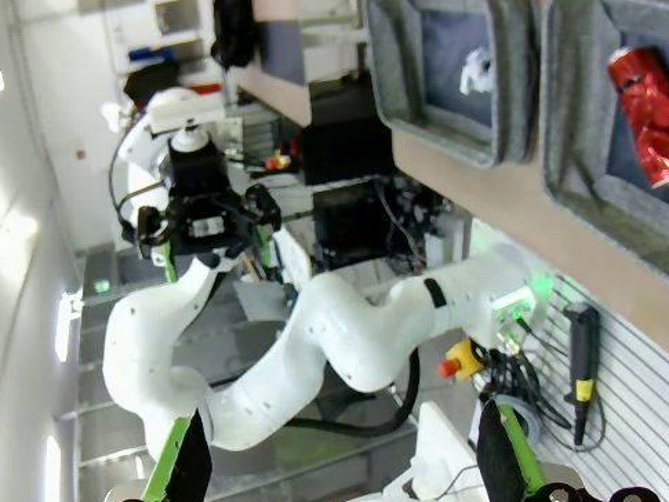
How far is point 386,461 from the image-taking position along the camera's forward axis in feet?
12.563

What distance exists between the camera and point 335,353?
0.765 m

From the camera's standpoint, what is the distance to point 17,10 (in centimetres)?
447.7

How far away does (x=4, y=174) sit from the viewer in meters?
3.646

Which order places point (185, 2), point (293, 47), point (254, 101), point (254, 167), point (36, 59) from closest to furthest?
point (293, 47), point (254, 167), point (254, 101), point (36, 59), point (185, 2)

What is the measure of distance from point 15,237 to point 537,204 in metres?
4.115

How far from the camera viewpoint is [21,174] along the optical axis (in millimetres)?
4126

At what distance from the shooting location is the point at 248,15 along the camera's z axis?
197.8 centimetres

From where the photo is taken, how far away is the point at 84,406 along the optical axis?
11.740 ft

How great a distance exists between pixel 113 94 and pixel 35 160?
1.252m

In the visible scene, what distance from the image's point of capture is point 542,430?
2.935 feet

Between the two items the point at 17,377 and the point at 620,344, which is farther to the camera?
the point at 17,377

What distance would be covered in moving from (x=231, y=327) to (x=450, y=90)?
12.129 feet

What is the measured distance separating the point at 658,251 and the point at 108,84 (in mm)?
6027

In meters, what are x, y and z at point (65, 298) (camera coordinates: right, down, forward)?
(-2.640, 0.436, 4.485)

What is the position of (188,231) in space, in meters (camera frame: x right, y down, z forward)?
(-0.154, -0.022, 0.520)

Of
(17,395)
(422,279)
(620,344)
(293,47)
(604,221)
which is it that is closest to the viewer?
(604,221)

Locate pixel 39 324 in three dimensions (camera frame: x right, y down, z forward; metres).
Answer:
(-2.383, 0.566, 3.584)

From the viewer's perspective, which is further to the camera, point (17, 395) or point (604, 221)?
point (17, 395)

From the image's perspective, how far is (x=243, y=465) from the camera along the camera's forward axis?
376.4cm

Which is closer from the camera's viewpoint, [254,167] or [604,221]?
[604,221]

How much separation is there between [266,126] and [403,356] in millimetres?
1564

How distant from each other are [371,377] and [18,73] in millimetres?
5706
